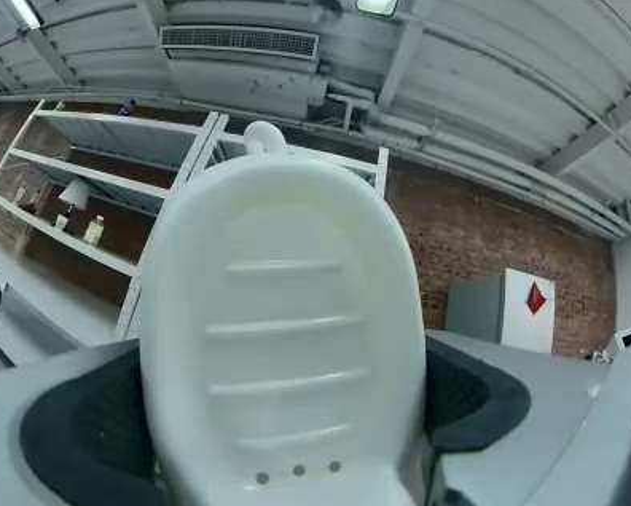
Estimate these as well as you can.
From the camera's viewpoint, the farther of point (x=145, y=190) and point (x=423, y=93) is point (x=423, y=93).
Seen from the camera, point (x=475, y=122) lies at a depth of 6 feet.
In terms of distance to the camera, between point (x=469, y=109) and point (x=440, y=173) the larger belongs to point (x=440, y=173).
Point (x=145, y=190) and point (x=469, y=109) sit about 8 feet from each other.
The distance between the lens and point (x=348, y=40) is 4 feet.
